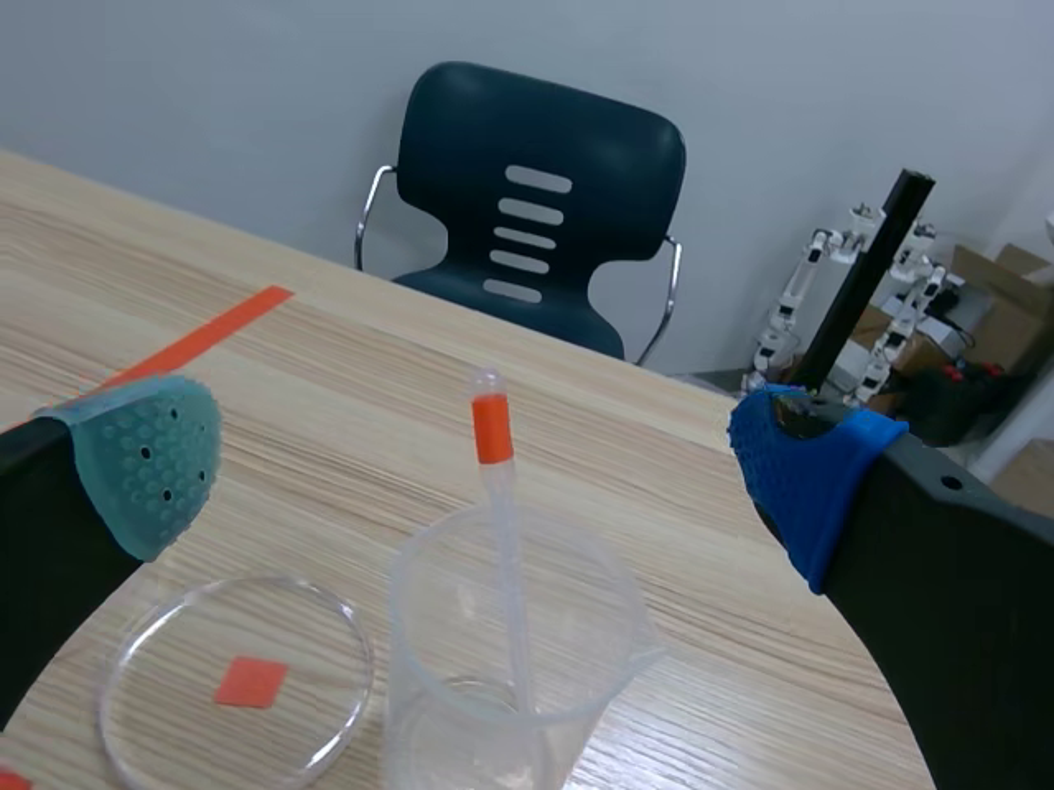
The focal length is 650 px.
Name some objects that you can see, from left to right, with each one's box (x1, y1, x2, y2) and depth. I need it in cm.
clear petri dish: [97, 576, 374, 790]; 22.2 cm
dark blue chair: [354, 63, 685, 364]; 105.3 cm
clear plastic beaker: [384, 507, 662, 790]; 16.3 cm
plastic dropper pipette: [473, 369, 535, 714]; 20.3 cm
cardboard box: [850, 300, 954, 377]; 175.6 cm
cardboard box: [952, 245, 1054, 374]; 182.7 cm

